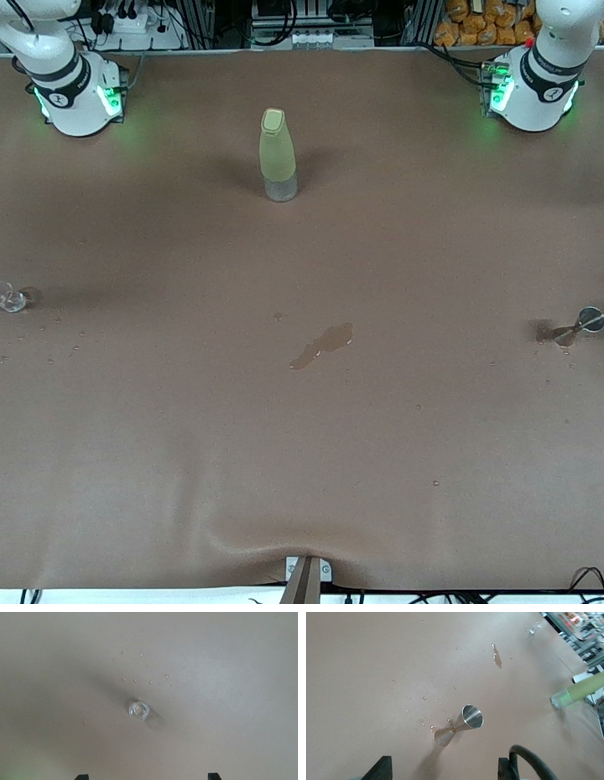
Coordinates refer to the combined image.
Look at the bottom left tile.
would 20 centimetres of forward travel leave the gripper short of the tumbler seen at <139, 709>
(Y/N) Y
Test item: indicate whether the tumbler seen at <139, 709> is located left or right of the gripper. left
